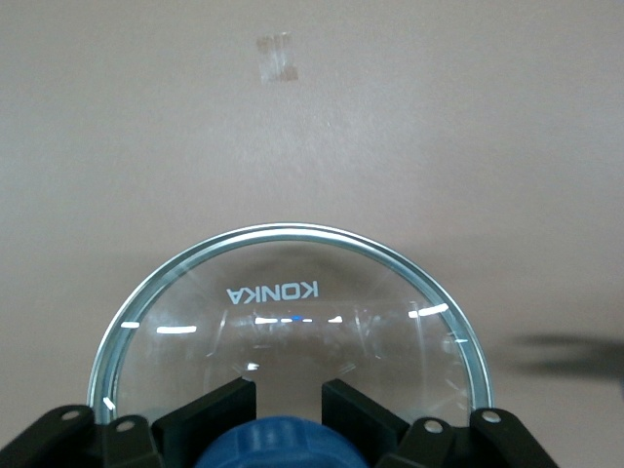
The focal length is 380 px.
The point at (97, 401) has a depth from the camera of 16 cm.
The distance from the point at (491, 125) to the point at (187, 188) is 20 cm.
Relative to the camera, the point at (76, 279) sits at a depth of 25 cm.
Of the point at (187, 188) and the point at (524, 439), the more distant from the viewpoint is the point at (187, 188).
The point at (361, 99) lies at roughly 24 cm from the camera.
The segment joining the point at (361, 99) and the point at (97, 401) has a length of 21 cm.
